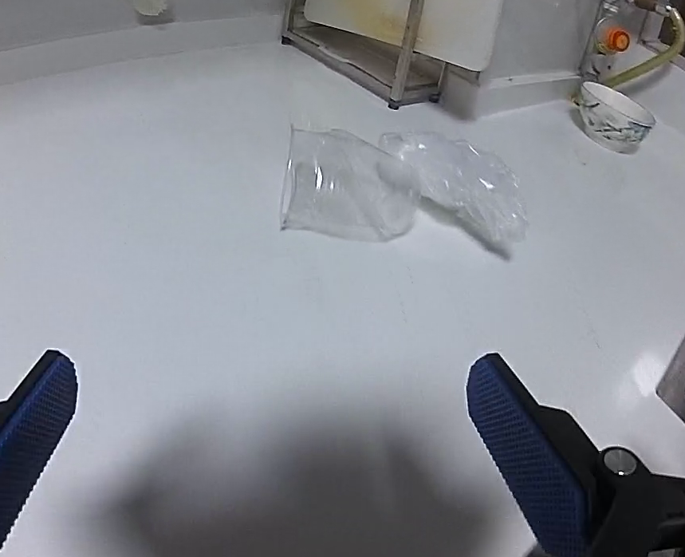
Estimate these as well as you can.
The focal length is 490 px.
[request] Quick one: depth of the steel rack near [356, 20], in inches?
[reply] 19.7
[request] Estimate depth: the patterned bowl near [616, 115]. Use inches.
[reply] 20.7
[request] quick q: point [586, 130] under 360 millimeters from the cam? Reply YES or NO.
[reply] NO
